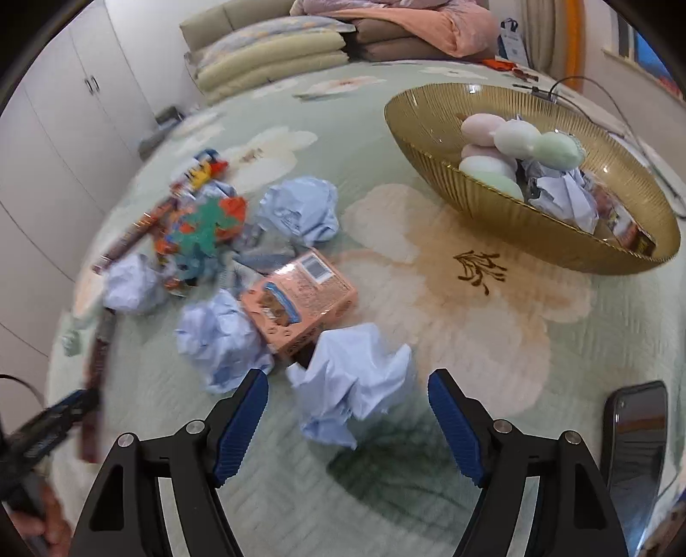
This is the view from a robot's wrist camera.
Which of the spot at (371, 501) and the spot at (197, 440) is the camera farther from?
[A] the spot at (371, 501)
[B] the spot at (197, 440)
A
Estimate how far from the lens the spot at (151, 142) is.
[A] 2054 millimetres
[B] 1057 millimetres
B
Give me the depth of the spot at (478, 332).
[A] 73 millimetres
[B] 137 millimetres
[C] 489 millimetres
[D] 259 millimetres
B
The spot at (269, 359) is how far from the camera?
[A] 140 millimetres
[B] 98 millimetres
A
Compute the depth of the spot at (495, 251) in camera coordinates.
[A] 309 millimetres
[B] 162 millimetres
B
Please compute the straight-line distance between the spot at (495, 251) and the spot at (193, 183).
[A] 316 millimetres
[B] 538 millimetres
A
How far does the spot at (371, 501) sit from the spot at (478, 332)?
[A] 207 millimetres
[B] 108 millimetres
B
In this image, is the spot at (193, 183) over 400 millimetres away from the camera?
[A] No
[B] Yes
A
